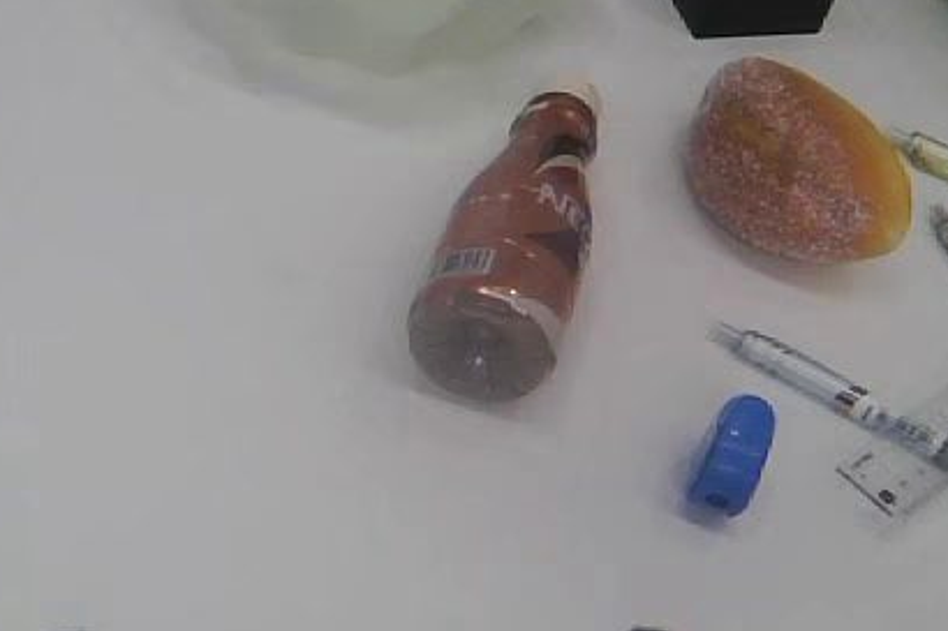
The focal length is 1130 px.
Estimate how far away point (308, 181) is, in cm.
51.0
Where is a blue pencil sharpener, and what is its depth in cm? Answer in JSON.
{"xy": [729, 465], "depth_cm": 39.1}
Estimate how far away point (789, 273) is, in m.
0.492
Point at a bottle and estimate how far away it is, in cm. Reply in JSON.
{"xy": [491, 313], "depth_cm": 39.9}
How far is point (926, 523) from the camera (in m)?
0.416
